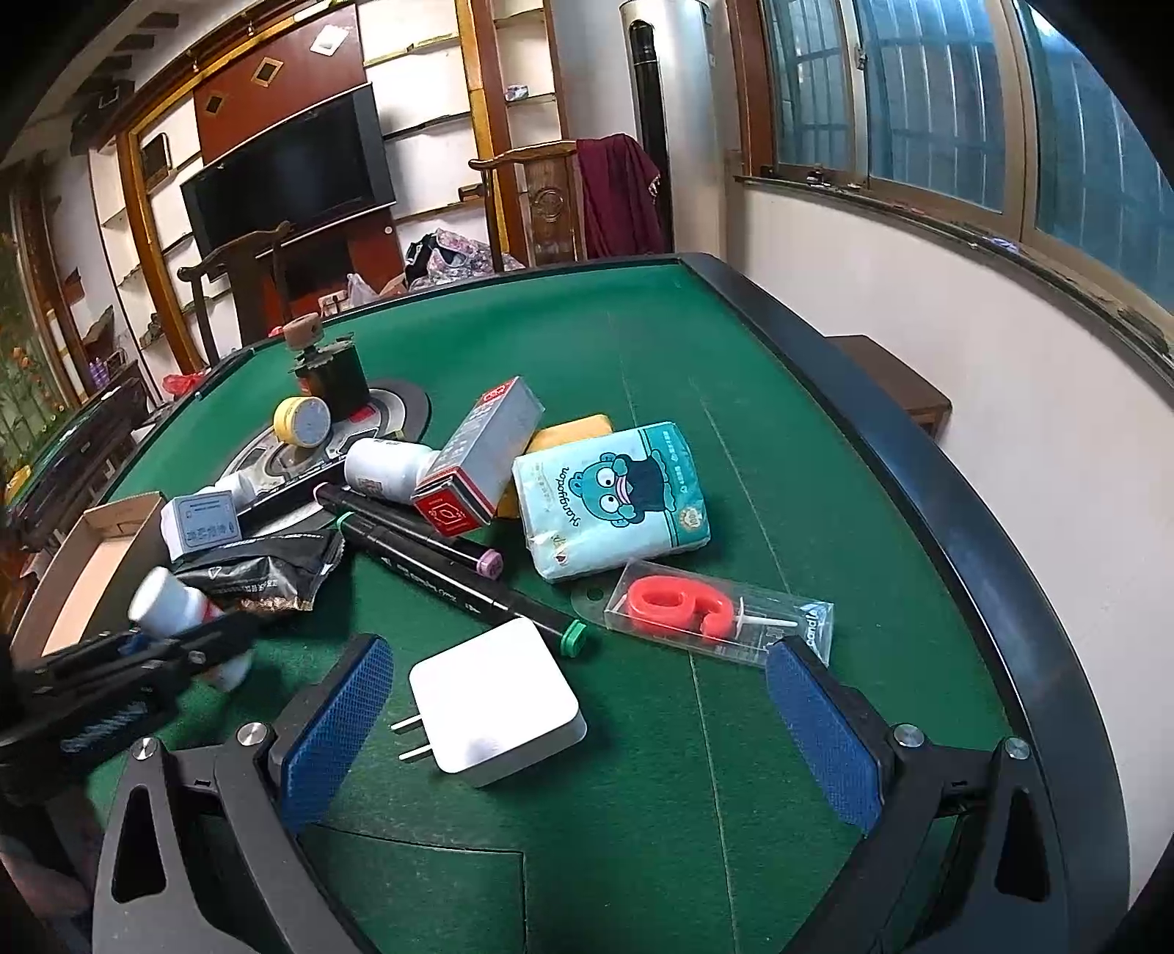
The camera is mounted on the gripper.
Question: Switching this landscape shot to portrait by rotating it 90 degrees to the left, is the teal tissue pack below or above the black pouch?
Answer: above

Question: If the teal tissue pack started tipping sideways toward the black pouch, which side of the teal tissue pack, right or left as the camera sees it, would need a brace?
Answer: left

